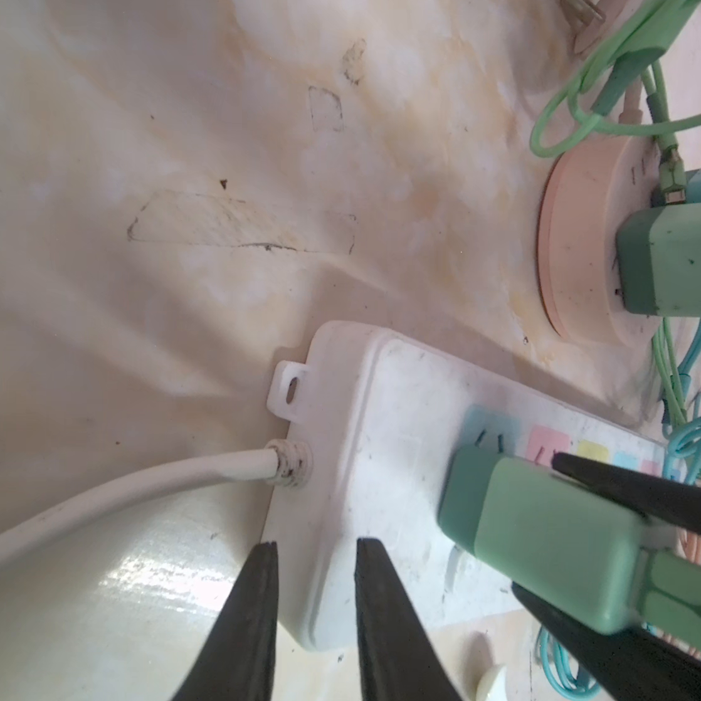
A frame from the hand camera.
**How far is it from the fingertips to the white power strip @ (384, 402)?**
Around 0.041m to the white power strip @ (384, 402).

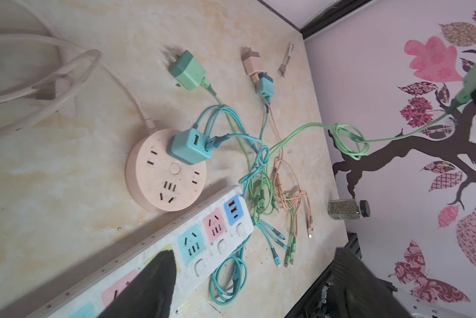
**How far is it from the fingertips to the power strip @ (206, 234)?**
Around 0.234m to the power strip @ (206, 234).

